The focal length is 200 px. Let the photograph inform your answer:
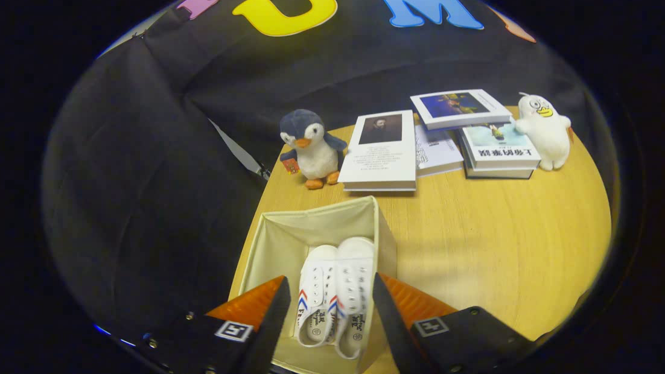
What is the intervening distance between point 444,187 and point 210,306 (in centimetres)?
104.9

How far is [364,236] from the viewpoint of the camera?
0.31 meters

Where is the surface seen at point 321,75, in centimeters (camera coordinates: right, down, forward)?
(-3.8, -46.5, 61.1)

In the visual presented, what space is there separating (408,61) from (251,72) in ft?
1.87

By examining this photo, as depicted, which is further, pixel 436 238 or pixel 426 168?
pixel 426 168

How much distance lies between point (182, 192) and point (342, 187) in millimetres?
670

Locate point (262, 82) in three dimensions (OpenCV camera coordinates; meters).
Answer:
(-0.269, -0.480, 0.644)

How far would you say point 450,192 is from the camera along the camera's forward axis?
0.37 metres

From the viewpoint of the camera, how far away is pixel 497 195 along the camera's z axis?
309 mm

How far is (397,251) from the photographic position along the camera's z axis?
1.143 ft

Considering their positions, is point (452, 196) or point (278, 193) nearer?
point (452, 196)

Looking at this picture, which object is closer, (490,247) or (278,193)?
(490,247)

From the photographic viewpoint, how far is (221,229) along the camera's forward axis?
0.82 m

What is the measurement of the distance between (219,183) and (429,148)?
2.897 feet

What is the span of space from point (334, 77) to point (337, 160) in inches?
15.03

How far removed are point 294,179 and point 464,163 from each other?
0.50 meters

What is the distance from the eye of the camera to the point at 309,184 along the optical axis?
55.8cm

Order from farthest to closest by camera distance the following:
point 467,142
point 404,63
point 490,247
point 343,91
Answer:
point 343,91, point 404,63, point 467,142, point 490,247

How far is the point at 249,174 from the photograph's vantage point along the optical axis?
104.0 centimetres

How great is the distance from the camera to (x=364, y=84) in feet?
2.03

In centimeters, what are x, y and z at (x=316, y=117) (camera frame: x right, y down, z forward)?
(-3.6, -18.7, 43.5)

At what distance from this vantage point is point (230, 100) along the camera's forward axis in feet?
2.35

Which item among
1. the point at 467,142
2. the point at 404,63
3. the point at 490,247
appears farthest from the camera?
the point at 404,63
